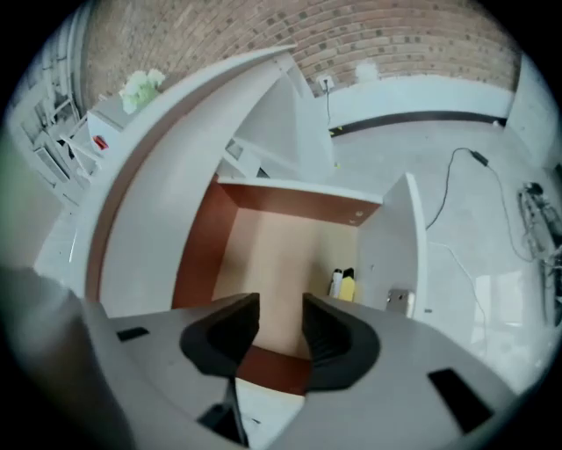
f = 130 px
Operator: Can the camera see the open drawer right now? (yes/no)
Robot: Yes.
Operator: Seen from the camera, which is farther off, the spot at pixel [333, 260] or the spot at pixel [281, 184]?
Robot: The spot at pixel [333, 260] is further.
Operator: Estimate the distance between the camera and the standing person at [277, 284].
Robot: The camera can't see the standing person from here.
